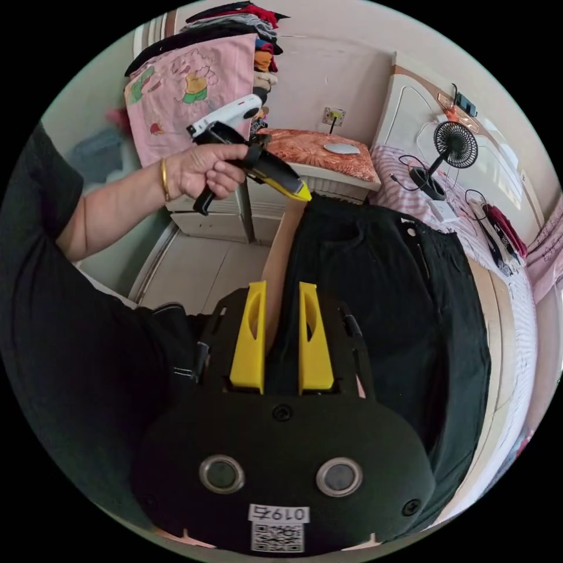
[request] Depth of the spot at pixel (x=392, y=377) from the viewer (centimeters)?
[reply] 24.0
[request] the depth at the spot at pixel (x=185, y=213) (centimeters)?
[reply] 118.0
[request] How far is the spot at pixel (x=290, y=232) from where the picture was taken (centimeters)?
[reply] 41.3
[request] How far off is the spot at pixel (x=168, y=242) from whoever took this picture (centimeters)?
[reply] 153.0
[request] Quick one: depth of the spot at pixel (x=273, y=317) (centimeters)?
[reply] 32.1
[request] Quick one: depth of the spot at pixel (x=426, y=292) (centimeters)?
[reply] 30.4
